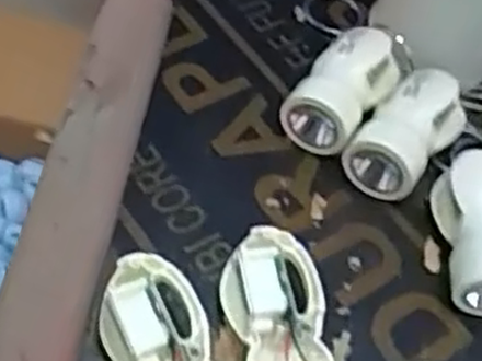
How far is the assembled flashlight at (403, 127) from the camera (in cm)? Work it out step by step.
Edge pixels: (454, 77), (359, 190)
Physical size: about 6.2 cm
Size in pixels = sqrt((454 - 359)^2 + (190 - 77)^2) = 148 px
Focal length: about 830 px
Depth = focal length * physical size / size in pixels = 830 * 6.2 / 148 = 34.8 cm
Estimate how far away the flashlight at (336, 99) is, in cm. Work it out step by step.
Edge pixels: (390, 33), (295, 144)
Physical size: about 6.3 cm
Size in pixels = sqrt((390 - 295)^2 + (144 - 33)^2) = 146 px
Depth = focal length * physical size / size in pixels = 830 * 6.3 / 146 = 35.8 cm
